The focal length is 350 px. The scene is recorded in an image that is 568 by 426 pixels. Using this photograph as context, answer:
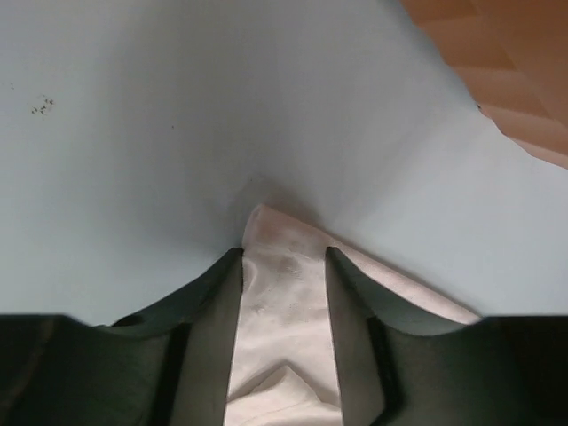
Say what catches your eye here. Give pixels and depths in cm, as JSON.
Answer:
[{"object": "cream cloth", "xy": [284, 303], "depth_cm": 16.8}]

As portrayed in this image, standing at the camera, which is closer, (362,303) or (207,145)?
(362,303)

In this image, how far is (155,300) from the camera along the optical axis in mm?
155

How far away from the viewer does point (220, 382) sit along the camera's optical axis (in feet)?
0.329

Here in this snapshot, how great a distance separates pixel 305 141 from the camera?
0.138m

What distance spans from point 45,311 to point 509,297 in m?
0.237

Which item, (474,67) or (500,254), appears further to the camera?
(500,254)

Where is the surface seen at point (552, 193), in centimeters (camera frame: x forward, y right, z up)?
(17.1, 13.3, 0.8)

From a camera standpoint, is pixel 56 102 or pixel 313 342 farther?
pixel 313 342

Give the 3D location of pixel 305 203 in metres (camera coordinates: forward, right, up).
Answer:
(0.149, 0.008, 0.003)

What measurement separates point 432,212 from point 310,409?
13.2 centimetres

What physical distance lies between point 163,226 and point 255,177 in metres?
0.043

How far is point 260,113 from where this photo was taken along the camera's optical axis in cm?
13.0

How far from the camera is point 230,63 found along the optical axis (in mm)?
122

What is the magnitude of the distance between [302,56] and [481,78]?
0.201 ft

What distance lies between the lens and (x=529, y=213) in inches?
6.83

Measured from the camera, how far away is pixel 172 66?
0.390ft

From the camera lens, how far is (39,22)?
10.8 centimetres
